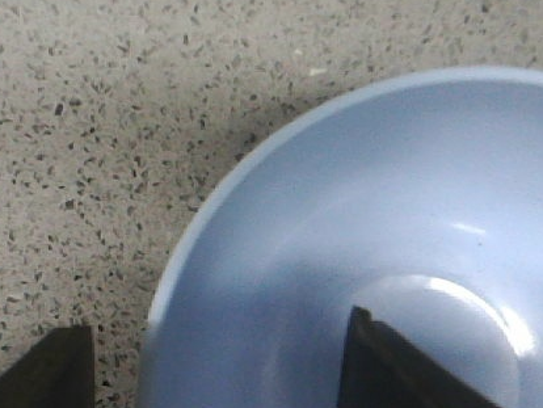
How far is the surface at (x=350, y=204) from me, looking through this camera? Answer: 16 centimetres.
What's the camera's distance to the surface at (x=374, y=392)? Answer: 10 centimetres.
How far is it from the surface at (x=404, y=160) over to the surface at (x=113, y=394)? Answer: 10 centimetres.
